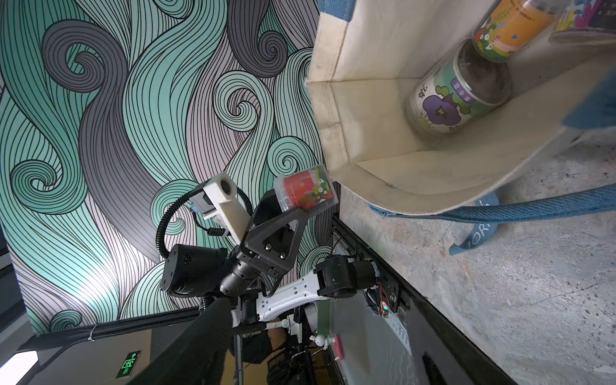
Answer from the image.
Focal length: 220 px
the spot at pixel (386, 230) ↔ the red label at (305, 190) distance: 12 in
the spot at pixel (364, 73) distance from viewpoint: 11 in
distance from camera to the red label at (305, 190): 11 in
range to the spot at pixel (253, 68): 27 in
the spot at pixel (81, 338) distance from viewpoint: 26 in
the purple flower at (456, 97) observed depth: 10 in
